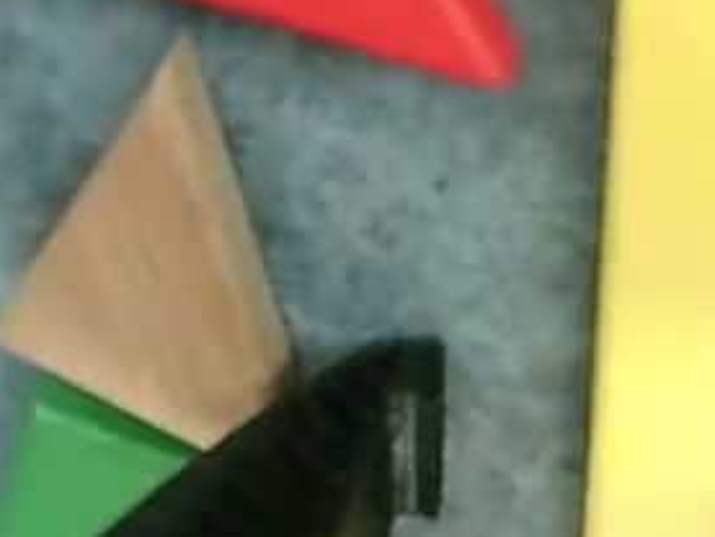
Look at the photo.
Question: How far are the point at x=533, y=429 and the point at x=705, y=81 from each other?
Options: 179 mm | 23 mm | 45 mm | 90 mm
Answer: 45 mm

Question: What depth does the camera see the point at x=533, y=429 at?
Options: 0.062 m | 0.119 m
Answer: 0.119 m

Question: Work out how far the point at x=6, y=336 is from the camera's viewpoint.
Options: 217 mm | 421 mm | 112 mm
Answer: 112 mm

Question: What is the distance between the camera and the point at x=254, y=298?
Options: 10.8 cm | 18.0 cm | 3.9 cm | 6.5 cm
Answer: 10.8 cm

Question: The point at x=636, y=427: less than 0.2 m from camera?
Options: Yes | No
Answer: Yes

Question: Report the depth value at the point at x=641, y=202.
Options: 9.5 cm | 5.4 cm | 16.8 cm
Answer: 9.5 cm

